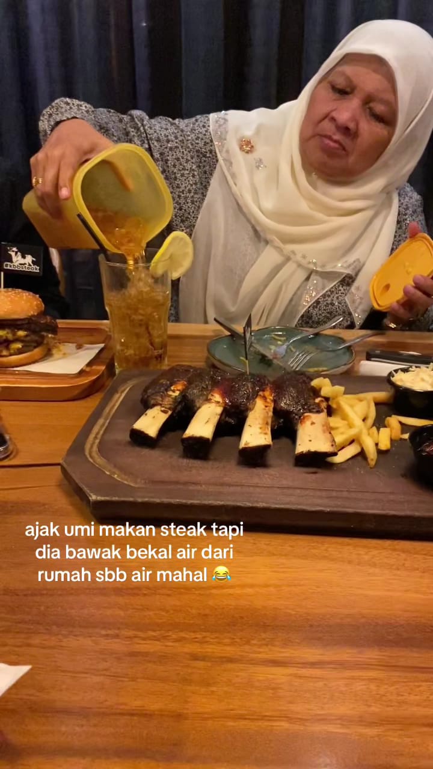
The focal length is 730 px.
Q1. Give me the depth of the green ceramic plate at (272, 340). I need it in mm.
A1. 1058 mm

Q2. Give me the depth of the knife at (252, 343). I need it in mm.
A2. 1031 mm

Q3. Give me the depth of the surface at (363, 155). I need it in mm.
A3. 1275 mm

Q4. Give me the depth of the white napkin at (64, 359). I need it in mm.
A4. 991 mm

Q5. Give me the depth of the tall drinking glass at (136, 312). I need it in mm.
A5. 973 mm

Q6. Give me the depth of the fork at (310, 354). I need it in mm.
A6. 1011 mm

